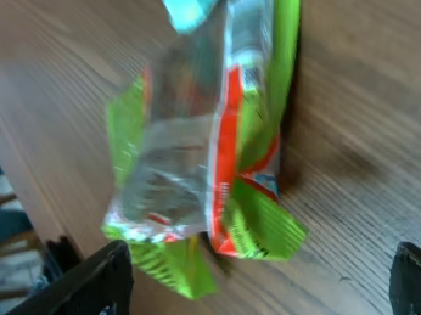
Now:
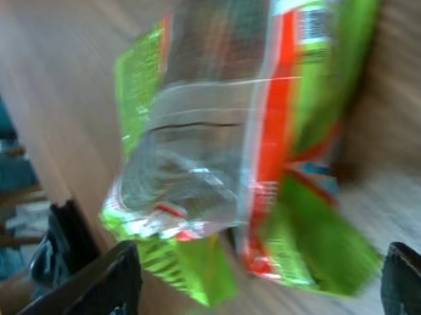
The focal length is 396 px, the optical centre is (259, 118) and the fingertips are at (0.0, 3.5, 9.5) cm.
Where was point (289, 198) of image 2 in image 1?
[242, 196]
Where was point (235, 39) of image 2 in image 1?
[199, 88]
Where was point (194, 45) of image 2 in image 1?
[169, 94]
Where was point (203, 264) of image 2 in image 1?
[187, 262]
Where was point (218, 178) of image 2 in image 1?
[190, 183]
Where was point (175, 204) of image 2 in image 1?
[161, 214]
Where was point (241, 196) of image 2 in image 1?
[207, 194]
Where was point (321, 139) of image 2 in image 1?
[264, 155]
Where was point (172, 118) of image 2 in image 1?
[155, 146]
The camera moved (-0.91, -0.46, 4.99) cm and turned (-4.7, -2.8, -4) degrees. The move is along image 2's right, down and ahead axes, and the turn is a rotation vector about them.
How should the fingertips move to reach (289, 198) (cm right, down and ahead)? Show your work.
Match in image 1: (242, 196)
Lens distortion: small
With the camera's turn undone = (242, 196) rotated by (4.7, 2.8, 4) degrees = (257, 162)
Parallax in y = 162 - 198 = -36 px
Pixels from centre = 162 - 118 = 44 px
Depth = (focal length * move down - pixels from centre * move ahead) / parallax = (396 * (-0.46) - 44 * 4.99) / (-36) = (-182.16 - 219.56) / (-36) = -401.72 / (-36) = 11.2 cm
Right of the camera = (x - centre x) * depth / focal length = (289 - 259) * 11.2 / 396 = 0.8 cm
Down from the camera = (y - centre y) * depth / focal length = (198 - 118) * 11.2 / 396 = 2.3 cm
Offset = (right, down, depth) - fingertips = (0.8, 2.3, 11.2) - (0.0, 3.5, 9.5) = (0.8, -1.2, 1.7) cm
Is that point where the fingertips would close? no
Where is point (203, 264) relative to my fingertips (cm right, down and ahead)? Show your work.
Match in image 1: (187, 262)
Lens distortion: small
With the camera's turn undone = (187, 262) rotated by (4.7, 2.8, 4) degrees = (200, 221)
Parallax in y = 221 - 264 = -43 px
Pixels from centre = 221 - 118 = 103 px
Depth = (focal length * move down - pixels from centre * move ahead) / parallax = (396 * (-0.46) - 103 * 4.99) / (-43) = (-182.16 - 513.97) / (-43) = -696.13 / (-43) = 16.2 cm
Right of the camera = (x - centre x) * depth / focal length = (203 - 259) * 16.2 / 396 = -2.3 cm
Down from the camera = (y - centre y) * depth / focal length = (264 - 118) * 16.2 / 396 = 6.0 cm
Offset = (right, down, depth) - fingertips = (-2.3, 6.0, 16.2) - (0.0, 3.5, 9.5) = (-2.3, 2.5, 6.7) cm
Is that point where the fingertips would close? no
